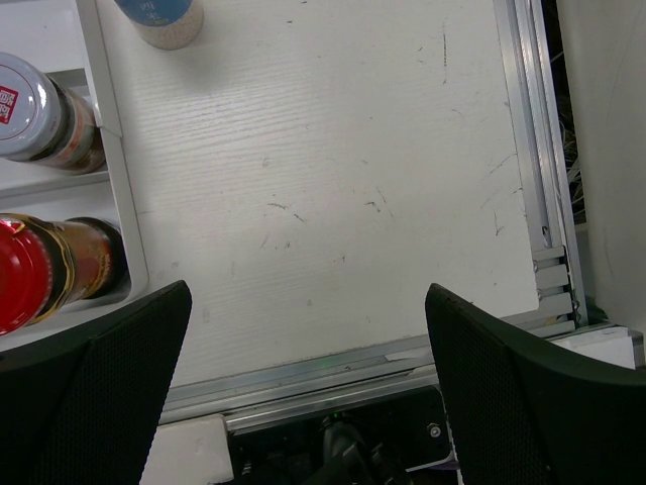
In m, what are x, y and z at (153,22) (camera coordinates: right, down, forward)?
(-0.125, -0.167, 0.289)

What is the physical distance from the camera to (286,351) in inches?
14.08

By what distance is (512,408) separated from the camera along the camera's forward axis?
0.079m

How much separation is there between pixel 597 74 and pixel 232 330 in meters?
0.423

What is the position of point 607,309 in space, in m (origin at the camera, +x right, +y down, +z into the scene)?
(0.297, 0.064, 0.409)

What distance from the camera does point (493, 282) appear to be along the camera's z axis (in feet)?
1.225

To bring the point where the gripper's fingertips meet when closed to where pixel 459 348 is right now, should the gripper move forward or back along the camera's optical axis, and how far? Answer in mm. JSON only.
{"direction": "back", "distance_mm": 39}

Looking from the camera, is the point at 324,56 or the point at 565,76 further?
the point at 565,76

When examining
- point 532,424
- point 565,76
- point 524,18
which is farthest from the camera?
point 565,76

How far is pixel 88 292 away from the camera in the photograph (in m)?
0.270

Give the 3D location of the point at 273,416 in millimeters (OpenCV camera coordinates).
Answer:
(-46, 153, 359)

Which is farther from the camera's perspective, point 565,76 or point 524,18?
point 565,76

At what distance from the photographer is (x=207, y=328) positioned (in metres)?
0.349

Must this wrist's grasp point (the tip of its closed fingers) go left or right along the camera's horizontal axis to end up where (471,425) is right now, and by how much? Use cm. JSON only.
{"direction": "right", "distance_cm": 4.5}

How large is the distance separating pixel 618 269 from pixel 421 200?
0.724 ft

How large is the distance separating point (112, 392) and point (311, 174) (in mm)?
276

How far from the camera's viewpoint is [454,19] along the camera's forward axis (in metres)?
0.356

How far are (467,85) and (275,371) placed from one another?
31.6cm

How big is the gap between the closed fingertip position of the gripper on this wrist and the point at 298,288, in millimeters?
208

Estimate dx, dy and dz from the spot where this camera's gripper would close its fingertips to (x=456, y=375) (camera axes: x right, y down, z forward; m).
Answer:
(0.045, 0.020, -0.036)

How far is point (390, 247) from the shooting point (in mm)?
362

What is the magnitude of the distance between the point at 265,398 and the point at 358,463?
141 mm

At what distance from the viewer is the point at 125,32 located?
32.8cm

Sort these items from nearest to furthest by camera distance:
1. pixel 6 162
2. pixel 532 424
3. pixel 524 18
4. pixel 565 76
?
1. pixel 532 424
2. pixel 6 162
3. pixel 524 18
4. pixel 565 76

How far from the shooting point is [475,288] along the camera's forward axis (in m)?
0.372

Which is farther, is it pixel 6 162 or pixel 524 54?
pixel 524 54

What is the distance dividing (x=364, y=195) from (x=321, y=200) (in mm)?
40
